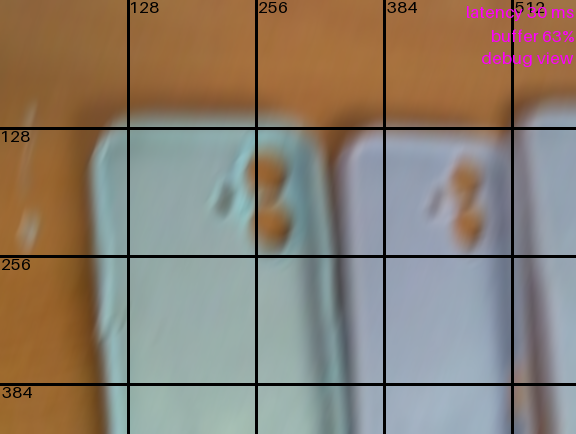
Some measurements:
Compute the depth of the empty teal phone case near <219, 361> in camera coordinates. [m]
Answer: About 0.203 metres
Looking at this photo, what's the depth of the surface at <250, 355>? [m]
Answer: About 0.208 metres
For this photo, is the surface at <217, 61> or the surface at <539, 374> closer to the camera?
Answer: The surface at <217, 61>
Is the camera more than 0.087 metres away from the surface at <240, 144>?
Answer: Yes
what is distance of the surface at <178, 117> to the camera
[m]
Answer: About 0.209 metres
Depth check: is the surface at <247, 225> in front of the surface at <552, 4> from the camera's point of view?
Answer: Yes
